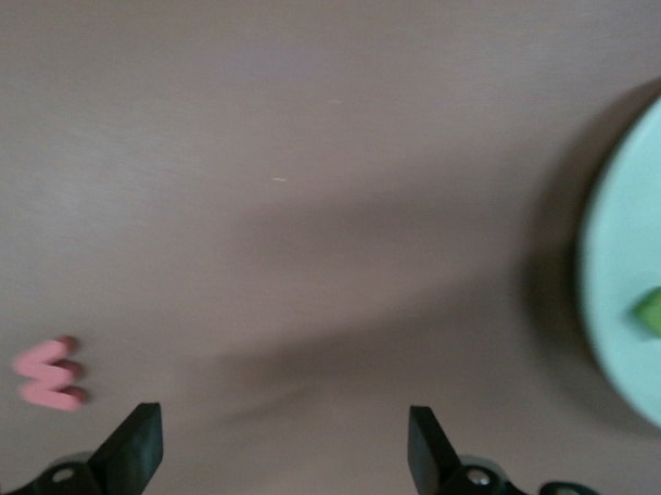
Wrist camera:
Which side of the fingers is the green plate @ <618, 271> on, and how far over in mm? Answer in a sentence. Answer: Lining my fingers up with the green plate @ <618, 271> takes a sideways move of 161 millimeters right.
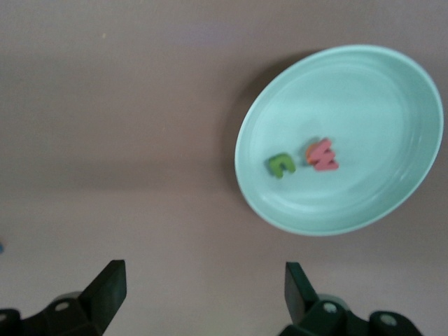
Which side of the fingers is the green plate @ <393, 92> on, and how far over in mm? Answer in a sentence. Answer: Lining my fingers up with the green plate @ <393, 92> takes a sideways move of 168 millimeters right.
